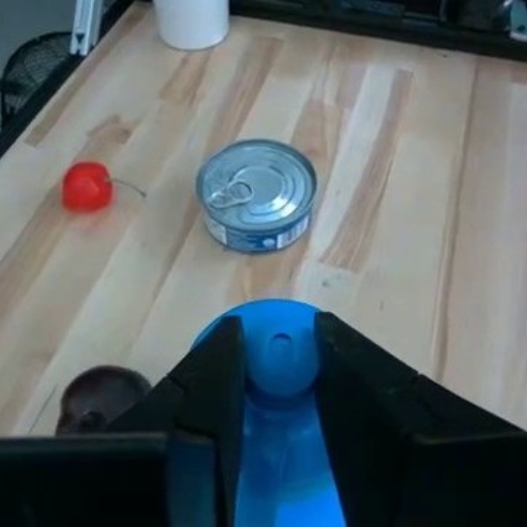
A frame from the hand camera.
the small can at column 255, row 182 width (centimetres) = 8.1
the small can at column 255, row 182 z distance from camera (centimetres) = 34.2
